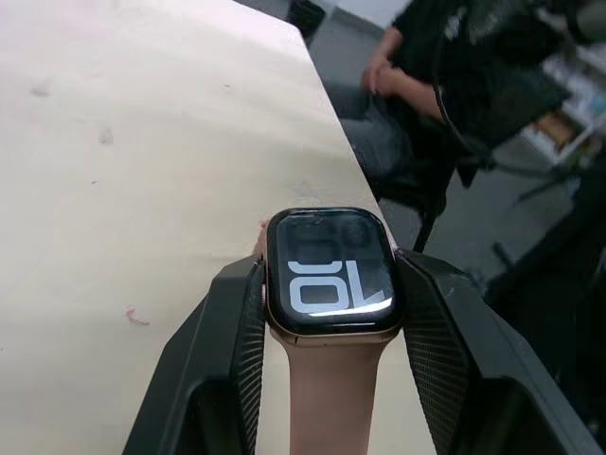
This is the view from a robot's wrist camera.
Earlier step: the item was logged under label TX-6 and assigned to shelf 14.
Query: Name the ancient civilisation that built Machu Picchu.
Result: The Inca
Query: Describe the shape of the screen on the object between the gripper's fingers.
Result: It is a square with rounded corners.
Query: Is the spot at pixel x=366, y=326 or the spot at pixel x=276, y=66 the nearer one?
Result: the spot at pixel x=366, y=326
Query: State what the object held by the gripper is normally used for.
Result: It is normally worn on the wrist to tell the time.
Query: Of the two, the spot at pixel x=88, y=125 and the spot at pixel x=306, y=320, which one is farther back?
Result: the spot at pixel x=88, y=125
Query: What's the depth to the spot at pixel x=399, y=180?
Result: about 0.935 meters
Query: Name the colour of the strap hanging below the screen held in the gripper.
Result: The strap is pink.
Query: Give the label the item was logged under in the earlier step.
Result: TX-6
